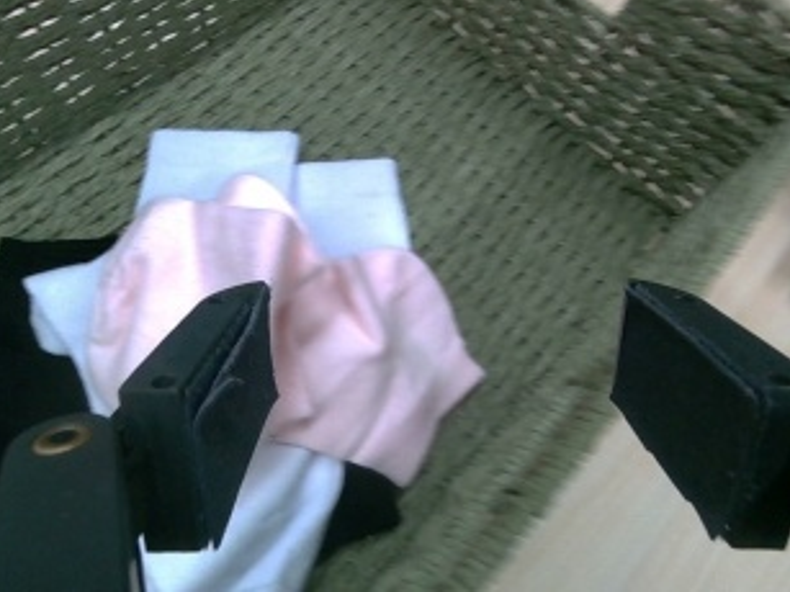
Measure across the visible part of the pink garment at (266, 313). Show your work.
True size ≈ 15.6 cm
Edges: (105, 268), (482, 374)
Apparent size = sqrt((482 - 105)^2 + (374 - 268)^2) = 392 px
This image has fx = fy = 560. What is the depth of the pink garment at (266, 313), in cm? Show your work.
Depth = focal length * true size / apparent size = 560 * 15.6 / 392 = 22.3 cm
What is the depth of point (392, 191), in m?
0.271
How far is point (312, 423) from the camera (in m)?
0.203
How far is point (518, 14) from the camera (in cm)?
28.4
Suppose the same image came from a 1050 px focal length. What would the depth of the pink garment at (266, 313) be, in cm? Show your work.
Depth = focal length * true size / apparent size = 1050 * 15.6 / 392 = 41.8 cm
